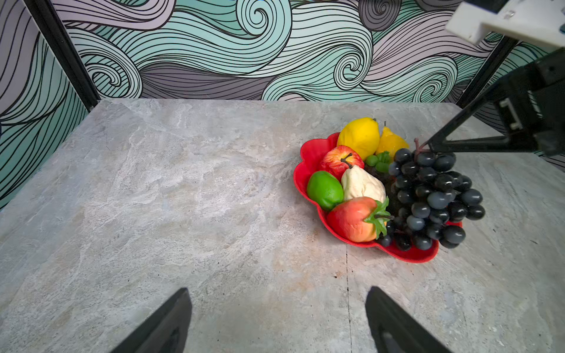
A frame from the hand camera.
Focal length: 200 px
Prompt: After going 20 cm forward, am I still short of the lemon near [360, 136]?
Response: Yes.

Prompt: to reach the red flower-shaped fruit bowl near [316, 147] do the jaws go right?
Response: Yes.

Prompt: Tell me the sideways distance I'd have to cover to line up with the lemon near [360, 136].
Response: 14.7 cm right.

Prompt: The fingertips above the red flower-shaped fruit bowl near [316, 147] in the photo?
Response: No.

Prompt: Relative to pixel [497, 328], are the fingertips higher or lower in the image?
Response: Higher.

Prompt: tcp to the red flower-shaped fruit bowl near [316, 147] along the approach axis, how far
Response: 30.6 cm.

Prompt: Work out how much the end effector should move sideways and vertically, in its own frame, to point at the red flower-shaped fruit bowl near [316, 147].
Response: 7.8 cm right, then 2.9 cm down.

